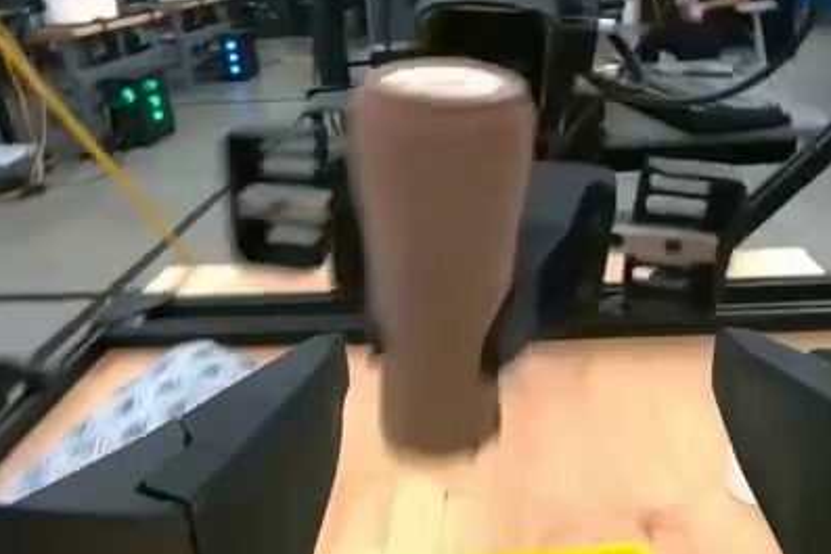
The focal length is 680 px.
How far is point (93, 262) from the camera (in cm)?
283.6
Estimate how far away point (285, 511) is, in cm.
7.9
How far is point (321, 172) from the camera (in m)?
0.253
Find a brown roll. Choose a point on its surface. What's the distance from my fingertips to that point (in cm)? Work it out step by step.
Where the fingertips would meet: pixel (533, 352), depth ≈ 11.0 cm
Brown roll: pixel (444, 109), depth ≈ 14.1 cm
Forward = object depth − fingertip depth = 14.1 − 11.0 = 3.1 cm
Right of the fingertips ≈ -1.5 cm
Down from the fingertips ≈ -4.5 cm
Distance = √(forward² + right² + down²) = √(3.1² + (-1.5)² + (-4.5)²) = 5.7 cm
